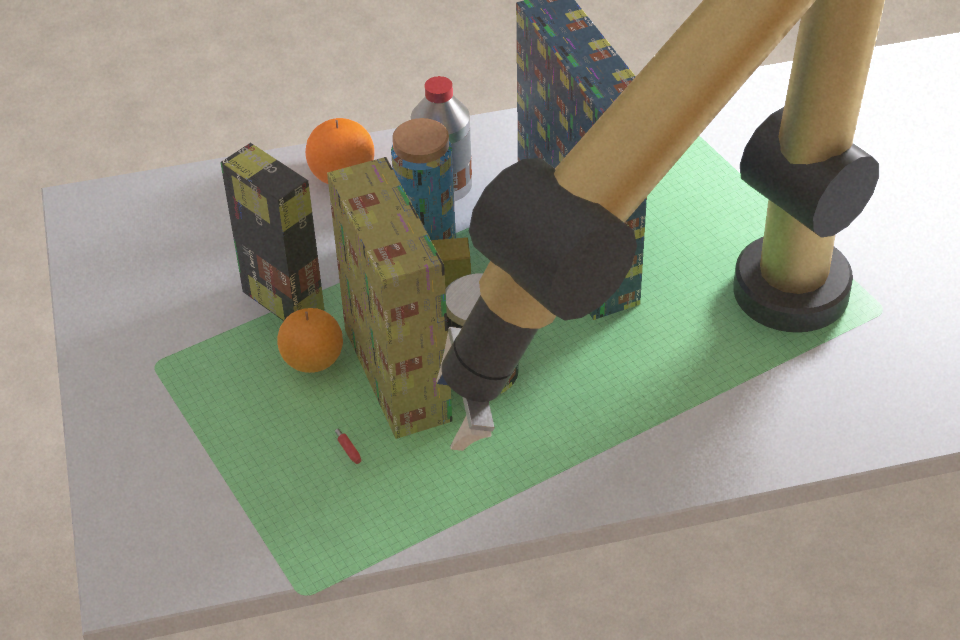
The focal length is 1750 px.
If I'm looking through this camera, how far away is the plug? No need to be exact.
1.7 m.
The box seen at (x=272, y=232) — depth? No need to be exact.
1.7 m.
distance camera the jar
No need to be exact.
1.8 m.
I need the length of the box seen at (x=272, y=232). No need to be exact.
0.2 m.
